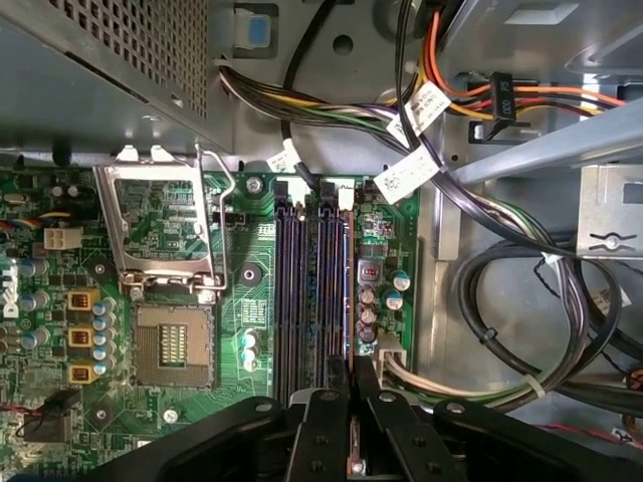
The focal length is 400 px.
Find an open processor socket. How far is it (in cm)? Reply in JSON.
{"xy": [176, 346], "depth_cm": 19.8}
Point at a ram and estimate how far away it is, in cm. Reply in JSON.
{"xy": [351, 291], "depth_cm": 18.7}
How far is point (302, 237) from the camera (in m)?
0.188
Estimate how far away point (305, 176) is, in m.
0.185
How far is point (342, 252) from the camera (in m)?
0.187
